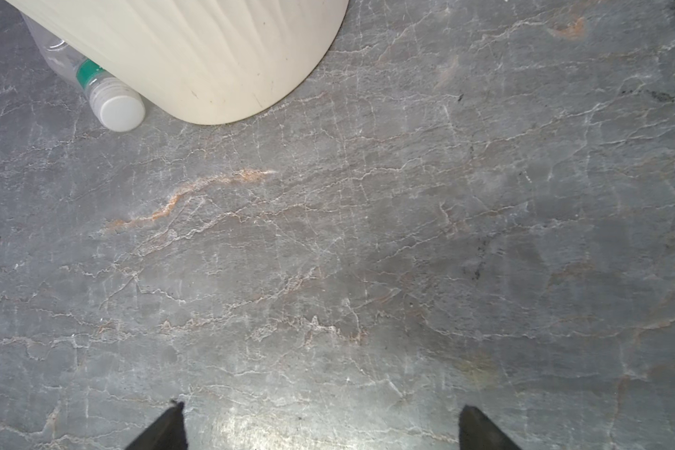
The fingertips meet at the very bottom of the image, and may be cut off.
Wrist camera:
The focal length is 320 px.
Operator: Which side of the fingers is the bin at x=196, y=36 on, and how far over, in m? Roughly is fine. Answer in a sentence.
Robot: The side offset from the fingertips to the bin at x=196, y=36 works out to 0.07 m to the left.
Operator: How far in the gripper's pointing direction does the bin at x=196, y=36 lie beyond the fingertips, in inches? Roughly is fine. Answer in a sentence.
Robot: Along the gripper's pointing direction, the bin at x=196, y=36 lies ahead of the fingertips by 6 in.
